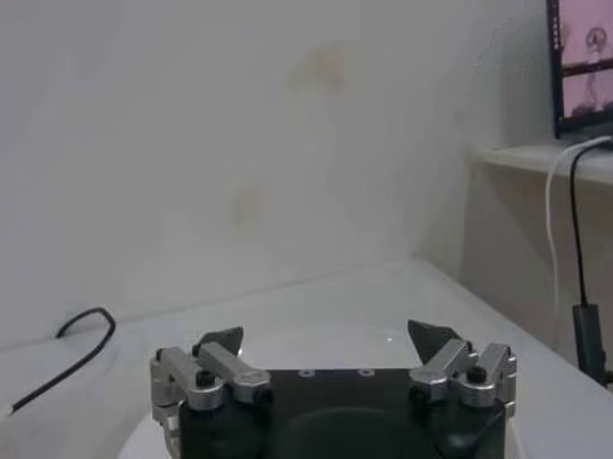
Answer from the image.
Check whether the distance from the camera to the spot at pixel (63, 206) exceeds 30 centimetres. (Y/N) Y
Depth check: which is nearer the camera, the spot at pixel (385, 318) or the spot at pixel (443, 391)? the spot at pixel (443, 391)
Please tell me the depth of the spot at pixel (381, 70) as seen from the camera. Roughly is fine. 63 centimetres
